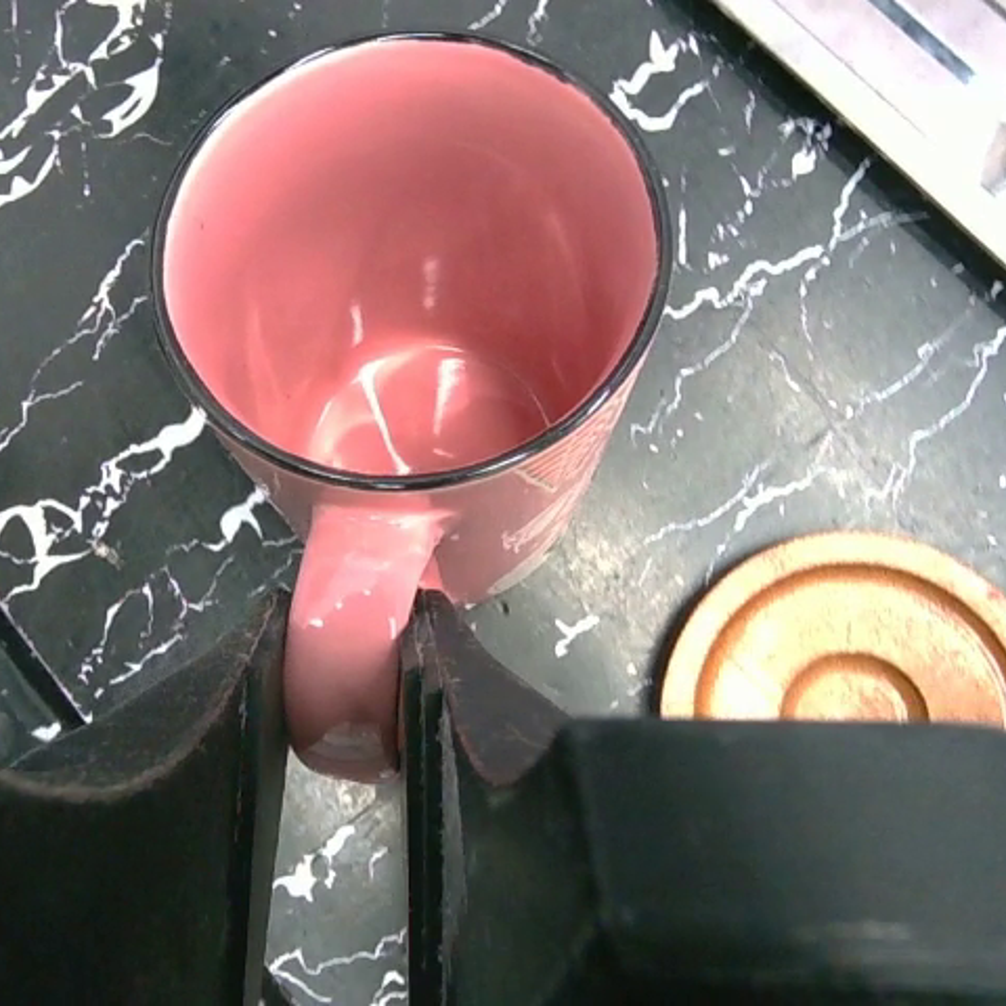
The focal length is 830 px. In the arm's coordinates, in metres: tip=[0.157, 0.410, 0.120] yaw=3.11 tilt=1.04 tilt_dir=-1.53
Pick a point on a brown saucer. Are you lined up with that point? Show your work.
Brown saucer: at (845, 623)
Where the gripper would land if lowered vertically: (348, 603)
Gap right in the image ≈ 0.127 m
Gap up in the image ≈ -0.002 m
Image right, in the arm's axes = (cos(yaw), sin(yaw)) = (cos(3.11), sin(3.11)) = (-1.000, 0.032)
Image up, in the arm's axes = (-sin(yaw), cos(yaw)) = (-0.032, -1.000)
Move = gap right * image right + gap up * image up = 0.127 * (-1.000, 0.032) + (-0.002) * (-0.032, -1.000) = (-0.127, 0.006) m
New position = tip + move = (0.157, 0.410) + (-0.127, 0.006) = (0.030, 0.416) m
Distance to move = sqrt((-0.127)^2 + 0.006^2) = 0.127 m
Lined up (within 0.02 m)? 0.127 >= 0.02, so no
